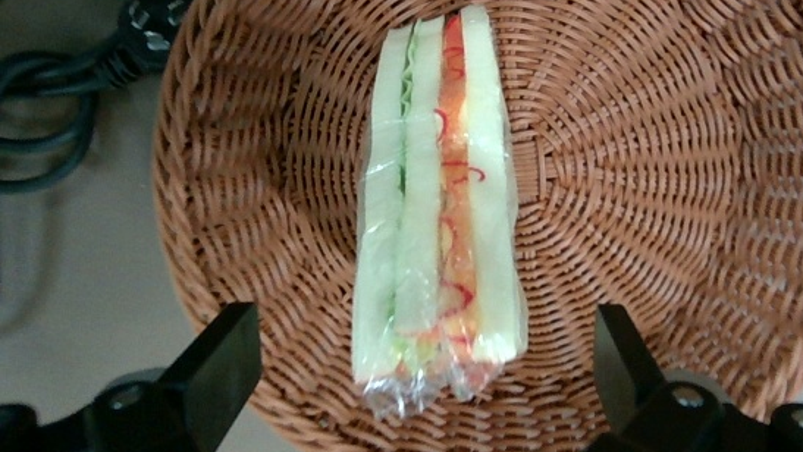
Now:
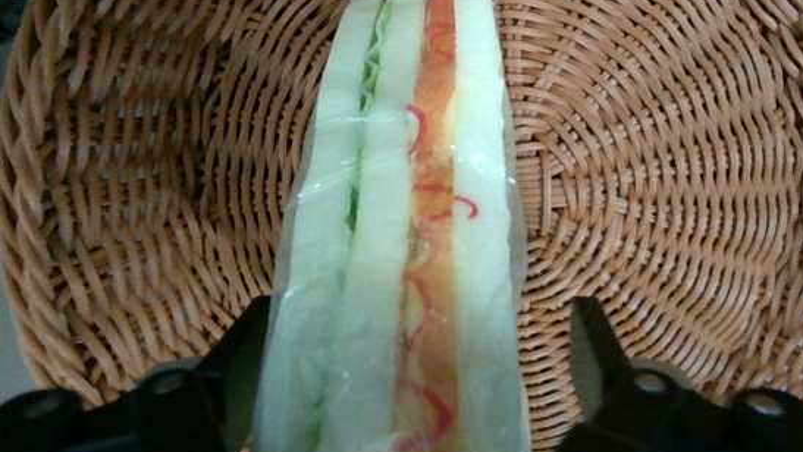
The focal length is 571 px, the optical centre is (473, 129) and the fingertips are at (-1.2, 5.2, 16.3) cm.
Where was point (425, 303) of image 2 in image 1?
[453, 234]
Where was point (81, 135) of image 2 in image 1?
[206, 145]
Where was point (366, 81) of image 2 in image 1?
[404, 94]
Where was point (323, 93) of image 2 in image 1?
[375, 104]
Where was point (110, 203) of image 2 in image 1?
[226, 192]
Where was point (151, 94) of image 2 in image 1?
[248, 112]
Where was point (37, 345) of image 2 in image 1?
[187, 292]
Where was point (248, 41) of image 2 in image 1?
[313, 68]
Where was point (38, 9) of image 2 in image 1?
[177, 60]
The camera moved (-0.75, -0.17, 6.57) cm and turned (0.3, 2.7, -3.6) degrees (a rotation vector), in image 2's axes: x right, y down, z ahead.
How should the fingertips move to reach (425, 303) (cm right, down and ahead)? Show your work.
Same point in image 1: (453, 234)
Lens distortion: small
Without the rotation = (453, 234) rotated by (-0.3, -2.7, 3.6) degrees = (419, 235)
Disparity in y = 235 − 303 = -68 px
Pixels from centre = 235 − 129 = 106 px
Depth = (focal length × move down − pixels from centre × move ahead) / disparity = (571 × (-0.17) − 106 × 6.57) / (-68) = (-97.07 − 696.42) / (-68) = -793.49 / (-68) = 11.7 cm
Right of the camera = (x − centre x) × depth / focal length = (425 − 473) × 11.7 / 571 = -1.0 cm
Down from the camera = (y − centre y) × depth / focal length = (303 − 129) × 11.7 / 571 = 3.6 cm
From the fingertips = (right, down, depth) − fingertips = (-1.0, 3.6, 11.7) − (-1.2, 5.2, 16.3) = (0.2, -1.6, -4.6) cm
Is that point where the fingertips would close? no
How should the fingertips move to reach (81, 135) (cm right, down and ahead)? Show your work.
Same point in image 1: (206, 145)
Lens distortion: small
Without the rotation = (206, 145) rotated by (-0.3, -2.7, 3.6) degrees = (172, 130)
Disparity in x = 172 − 81 = 91 px
Pixels from centre = 172 − 473 = -301 px
Depth = (focal length × move right − pixels from centre × move ahead) / disparity = (571 × (-0.75) − (-301) × 6.57) / 91 = (-428.25 − (-1977.57)) / 91 = 1549.32 / 91 = 17.0 cm
Right of the camera = (x − centre x) × depth / focal length = (81 − 473) × 17.0 / 571 = -11.7 cm
Down from the camera = (y − centre y) × depth / focal length = (135 − 129) × 17.0 / 571 = 0.2 cm
From the fingertips = (right, down, depth) − fingertips = (-11.7, 0.2, 17.0) − (-1.2, 5.2, 16.3) = (-10.5, -5.0, 0.7) cm
Is that point where the fingertips would close? no
